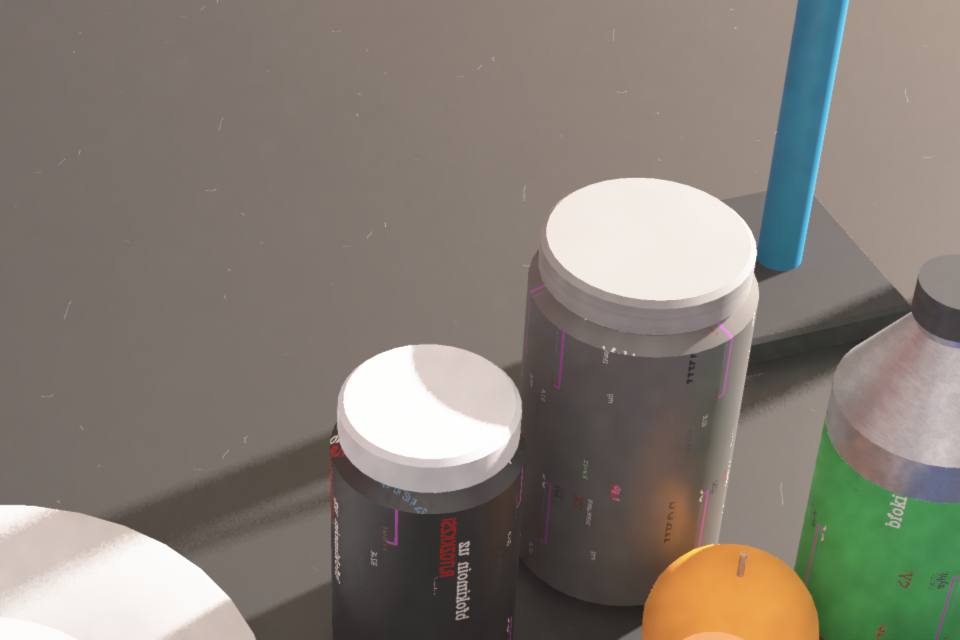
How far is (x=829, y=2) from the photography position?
77.7cm

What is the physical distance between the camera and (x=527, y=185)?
93.4 centimetres

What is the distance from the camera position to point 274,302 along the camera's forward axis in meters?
0.856

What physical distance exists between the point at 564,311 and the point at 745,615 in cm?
11.9

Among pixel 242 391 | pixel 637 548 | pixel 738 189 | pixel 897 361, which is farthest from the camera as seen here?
pixel 738 189

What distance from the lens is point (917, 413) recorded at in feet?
2.050

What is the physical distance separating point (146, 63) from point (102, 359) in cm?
23.9

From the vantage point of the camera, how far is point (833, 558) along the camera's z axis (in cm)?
67.2

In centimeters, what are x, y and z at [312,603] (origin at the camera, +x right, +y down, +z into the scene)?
(-6.2, 10.6, 71.7)

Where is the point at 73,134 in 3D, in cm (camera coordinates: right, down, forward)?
(-20.1, -9.2, 95.2)

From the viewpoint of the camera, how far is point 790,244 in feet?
2.804

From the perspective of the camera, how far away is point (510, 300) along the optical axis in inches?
33.99

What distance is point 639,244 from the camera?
653mm

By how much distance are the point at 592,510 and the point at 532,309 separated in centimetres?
7.9

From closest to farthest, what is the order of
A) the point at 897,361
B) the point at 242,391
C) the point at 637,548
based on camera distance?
the point at 897,361 < the point at 637,548 < the point at 242,391

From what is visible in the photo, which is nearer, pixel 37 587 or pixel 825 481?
pixel 825 481

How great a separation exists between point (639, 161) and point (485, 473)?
0.367 metres

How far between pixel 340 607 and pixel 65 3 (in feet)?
1.643

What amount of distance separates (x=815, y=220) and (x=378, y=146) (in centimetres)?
21.9

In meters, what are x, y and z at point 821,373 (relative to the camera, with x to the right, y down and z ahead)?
(0.148, 0.023, 0.832)

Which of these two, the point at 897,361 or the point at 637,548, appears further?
the point at 637,548

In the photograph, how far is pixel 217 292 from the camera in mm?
859

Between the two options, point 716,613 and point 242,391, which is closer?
point 716,613
